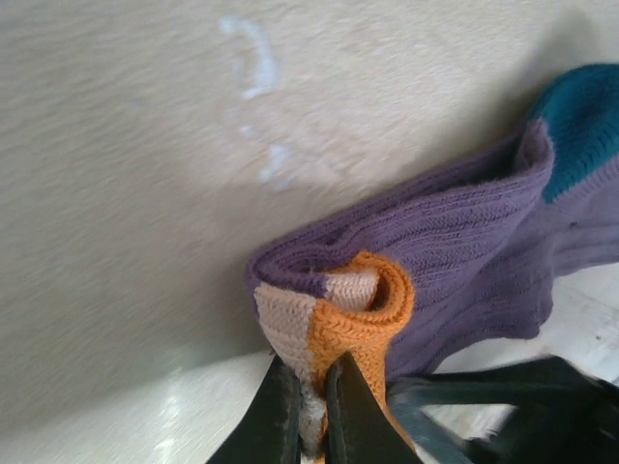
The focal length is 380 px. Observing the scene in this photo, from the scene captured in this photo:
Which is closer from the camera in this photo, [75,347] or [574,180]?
[75,347]

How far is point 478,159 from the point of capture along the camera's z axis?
11.4 centimetres

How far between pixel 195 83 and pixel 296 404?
5.9 centimetres

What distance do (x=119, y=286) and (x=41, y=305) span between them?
0.043 ft

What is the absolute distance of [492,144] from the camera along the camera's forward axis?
0.119m

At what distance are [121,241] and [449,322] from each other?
115 mm

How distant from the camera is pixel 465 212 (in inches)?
4.18

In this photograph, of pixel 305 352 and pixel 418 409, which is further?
pixel 418 409

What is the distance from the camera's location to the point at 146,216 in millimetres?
71

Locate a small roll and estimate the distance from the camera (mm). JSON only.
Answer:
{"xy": [358, 300], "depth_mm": 85}

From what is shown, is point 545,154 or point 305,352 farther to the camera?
point 545,154

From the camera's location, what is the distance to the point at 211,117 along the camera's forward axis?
0.231ft

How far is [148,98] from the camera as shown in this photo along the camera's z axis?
6.3cm

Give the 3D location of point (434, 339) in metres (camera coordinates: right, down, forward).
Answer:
(0.047, 0.041, 0.138)

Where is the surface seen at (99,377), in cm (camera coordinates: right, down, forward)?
(-4.3, 3.1, 7.8)

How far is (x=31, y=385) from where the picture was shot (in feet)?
0.233

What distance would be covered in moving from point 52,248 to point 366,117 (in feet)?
0.231

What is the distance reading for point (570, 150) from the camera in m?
0.123
